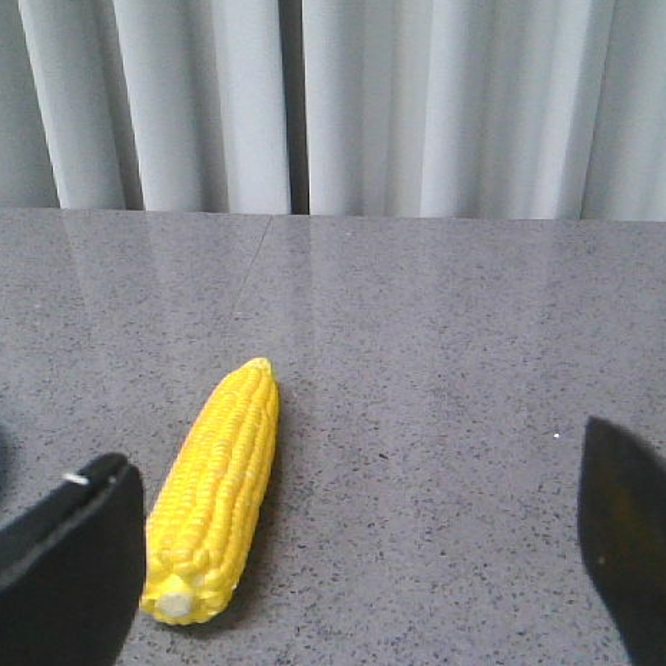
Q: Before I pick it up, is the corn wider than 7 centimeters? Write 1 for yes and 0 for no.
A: 0
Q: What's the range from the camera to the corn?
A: 30.4 centimeters
